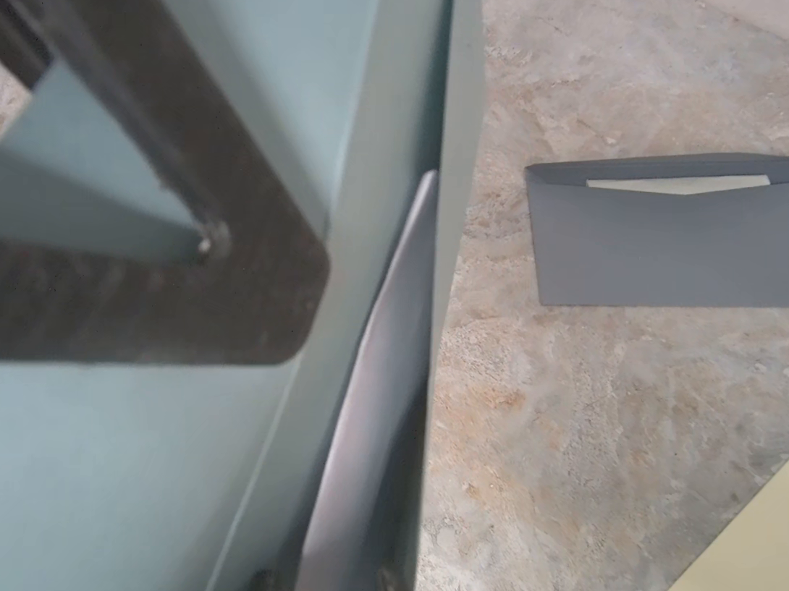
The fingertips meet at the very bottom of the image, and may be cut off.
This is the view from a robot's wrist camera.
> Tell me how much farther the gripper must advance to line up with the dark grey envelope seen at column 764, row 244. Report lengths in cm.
27.2
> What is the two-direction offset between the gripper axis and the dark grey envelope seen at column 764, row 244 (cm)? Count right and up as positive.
[31.2, -2.7]
